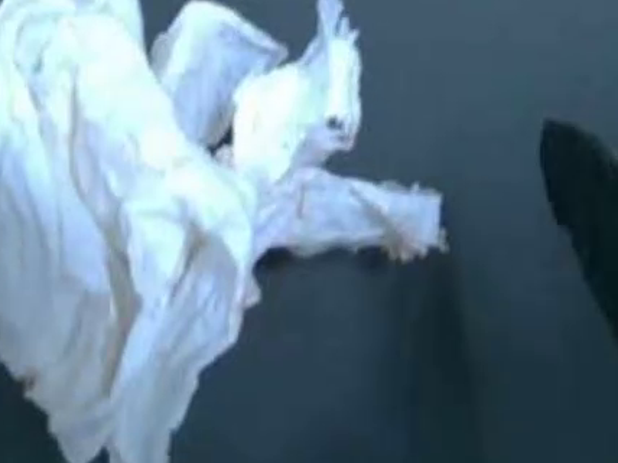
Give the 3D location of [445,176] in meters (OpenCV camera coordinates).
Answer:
(0.028, -0.009, 0.154)

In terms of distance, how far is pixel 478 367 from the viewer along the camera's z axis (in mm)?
140

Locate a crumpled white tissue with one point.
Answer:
(168, 202)

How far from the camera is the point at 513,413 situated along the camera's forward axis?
5.44 inches

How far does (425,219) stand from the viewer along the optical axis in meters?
0.141

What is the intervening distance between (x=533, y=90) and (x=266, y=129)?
0.074 meters

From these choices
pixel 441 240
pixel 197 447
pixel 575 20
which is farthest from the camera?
pixel 575 20

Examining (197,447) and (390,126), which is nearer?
(197,447)

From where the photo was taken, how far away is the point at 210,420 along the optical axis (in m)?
0.122

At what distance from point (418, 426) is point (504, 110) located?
0.061m

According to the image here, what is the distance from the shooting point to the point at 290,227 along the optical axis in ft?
0.433

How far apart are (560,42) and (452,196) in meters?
0.048

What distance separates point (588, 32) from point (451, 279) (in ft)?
0.224

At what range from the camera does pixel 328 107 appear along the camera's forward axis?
0.412ft

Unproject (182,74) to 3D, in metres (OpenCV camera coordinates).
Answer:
(-0.024, -0.022, 0.131)

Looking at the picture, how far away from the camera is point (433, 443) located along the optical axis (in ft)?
0.435

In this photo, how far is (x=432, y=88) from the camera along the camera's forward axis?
0.162m
